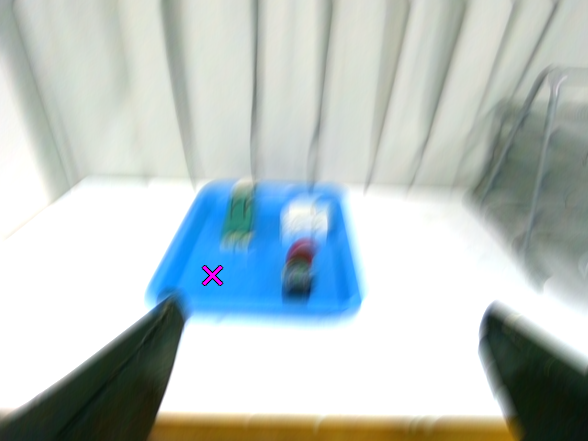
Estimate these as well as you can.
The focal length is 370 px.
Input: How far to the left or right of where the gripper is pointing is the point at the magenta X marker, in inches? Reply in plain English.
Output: The side-to-side move that centers the gripper on the point at the magenta X marker is 4.8 inches to the left.
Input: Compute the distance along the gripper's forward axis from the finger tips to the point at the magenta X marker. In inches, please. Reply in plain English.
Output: For the fingertips to be even with the point at the magenta X marker, the arm must advance 13.2 inches.
